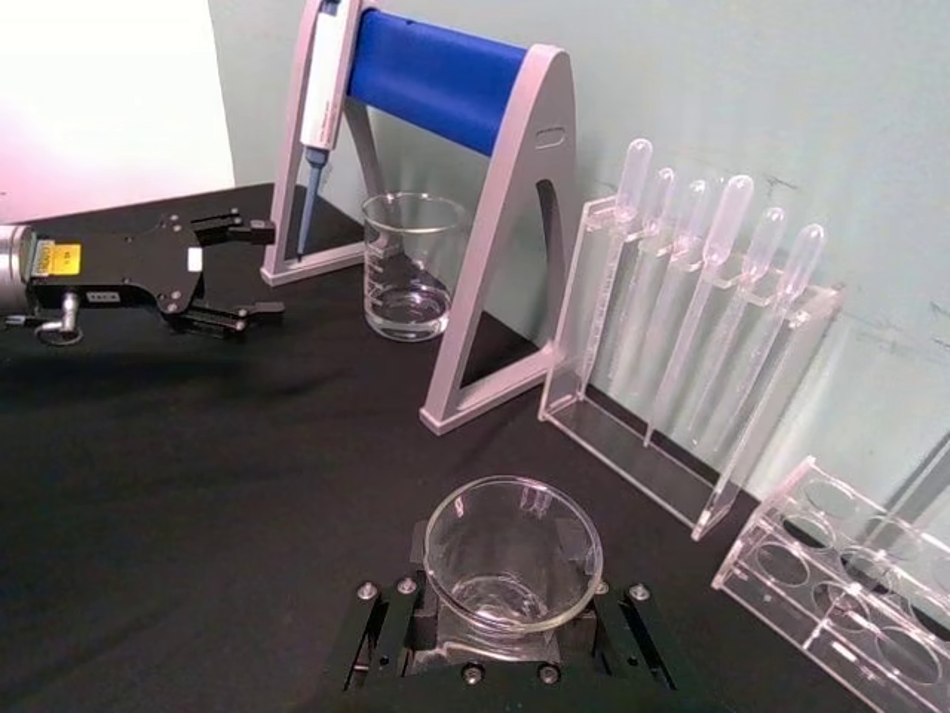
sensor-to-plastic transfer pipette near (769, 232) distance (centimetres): 31
